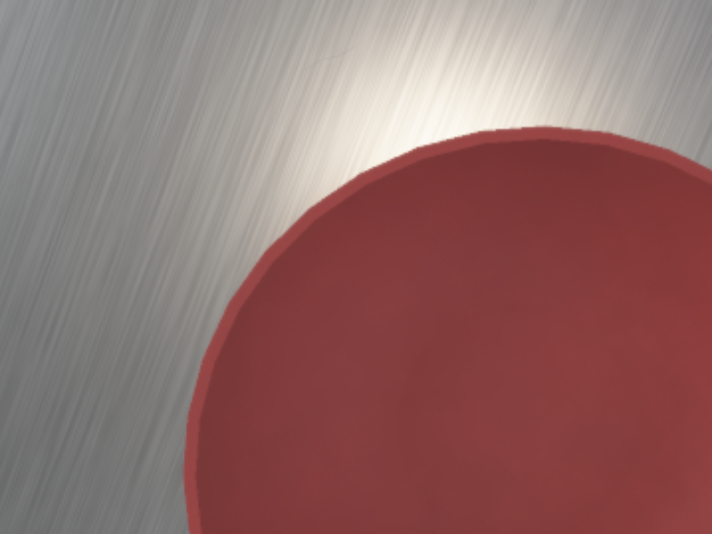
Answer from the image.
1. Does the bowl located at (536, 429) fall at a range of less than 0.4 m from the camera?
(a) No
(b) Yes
(b) Yes
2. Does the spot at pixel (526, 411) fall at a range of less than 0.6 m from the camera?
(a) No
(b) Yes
(b) Yes
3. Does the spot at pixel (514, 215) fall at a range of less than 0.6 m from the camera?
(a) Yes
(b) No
(a) Yes
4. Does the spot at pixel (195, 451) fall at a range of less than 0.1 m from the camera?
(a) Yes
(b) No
(b) No
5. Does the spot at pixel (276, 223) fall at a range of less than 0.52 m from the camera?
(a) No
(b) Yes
(b) Yes
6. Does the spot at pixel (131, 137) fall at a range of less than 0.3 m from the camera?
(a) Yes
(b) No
(a) Yes
